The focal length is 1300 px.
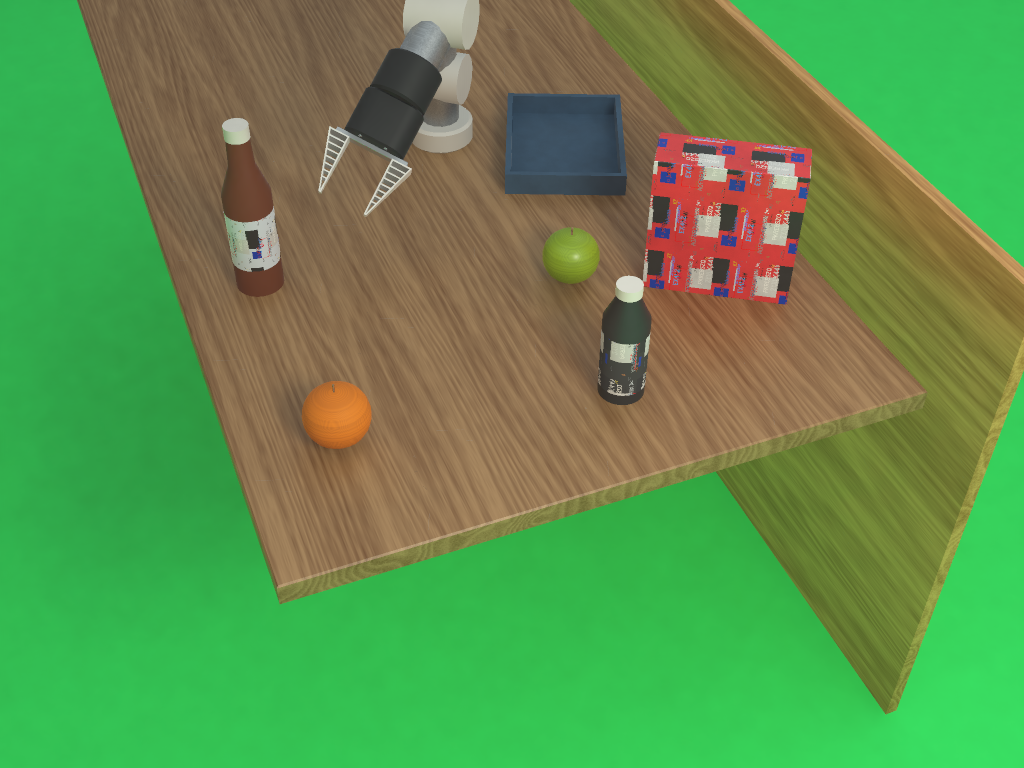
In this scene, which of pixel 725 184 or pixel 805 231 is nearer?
pixel 725 184

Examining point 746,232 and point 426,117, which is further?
point 426,117

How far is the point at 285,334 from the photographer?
5.198 ft

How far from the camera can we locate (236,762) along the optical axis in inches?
77.71

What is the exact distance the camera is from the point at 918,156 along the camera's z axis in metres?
3.186

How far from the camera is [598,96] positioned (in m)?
1.929

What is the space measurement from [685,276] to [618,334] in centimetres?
24.1

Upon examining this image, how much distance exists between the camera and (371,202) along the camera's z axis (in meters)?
1.576

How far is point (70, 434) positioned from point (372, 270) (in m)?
1.066

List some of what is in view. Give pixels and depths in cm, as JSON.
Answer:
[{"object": "tray", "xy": [565, 145], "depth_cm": 188.6}]

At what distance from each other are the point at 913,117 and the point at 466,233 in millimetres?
1974

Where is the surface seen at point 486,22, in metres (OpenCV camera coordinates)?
(-0.042, -0.599, 2.158)

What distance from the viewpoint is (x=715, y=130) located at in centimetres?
207.8

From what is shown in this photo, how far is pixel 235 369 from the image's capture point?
1538mm

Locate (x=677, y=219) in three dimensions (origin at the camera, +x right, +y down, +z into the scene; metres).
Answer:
(0.200, -0.199, 1.575)

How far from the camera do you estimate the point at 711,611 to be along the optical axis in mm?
2184

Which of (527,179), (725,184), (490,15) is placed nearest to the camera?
(725,184)

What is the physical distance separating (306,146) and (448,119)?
211 millimetres
